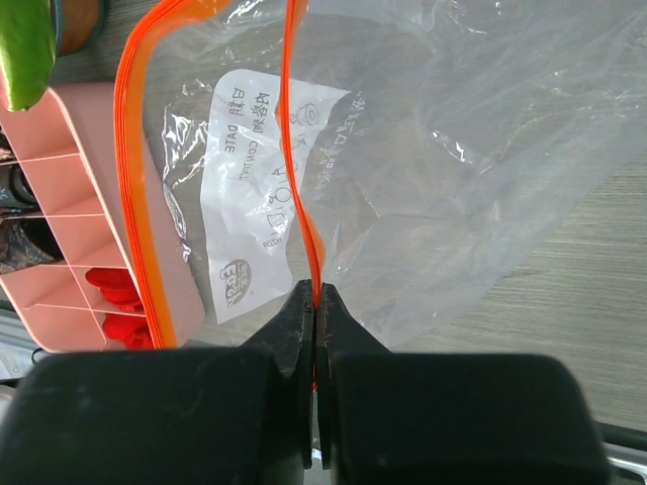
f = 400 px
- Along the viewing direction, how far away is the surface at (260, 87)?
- Approx. 33.1 centimeters.
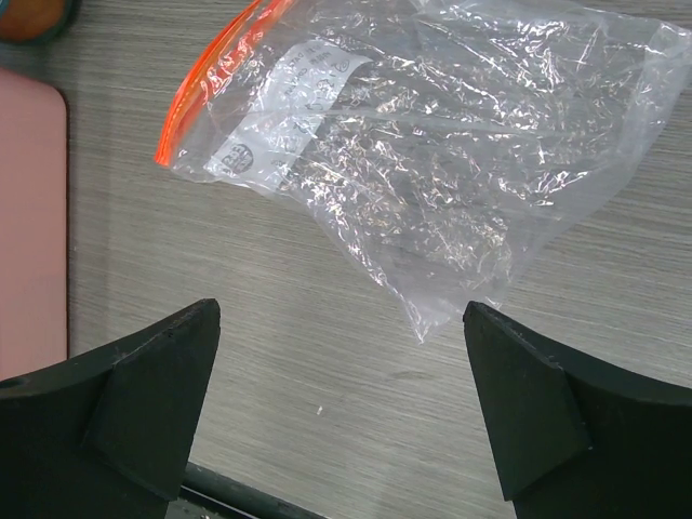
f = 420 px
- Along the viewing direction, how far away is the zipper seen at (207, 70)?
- Approx. 29.0 centimeters.
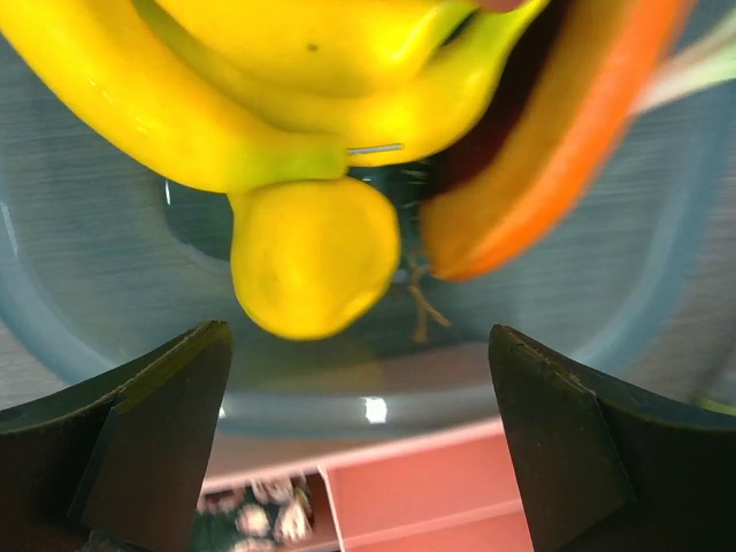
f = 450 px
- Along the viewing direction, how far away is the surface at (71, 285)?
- Approx. 22.3 centimeters.
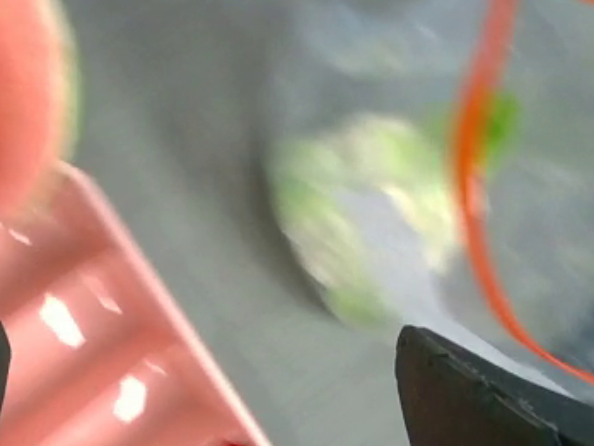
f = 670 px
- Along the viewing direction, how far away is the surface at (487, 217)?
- Approx. 54.2 centimeters.
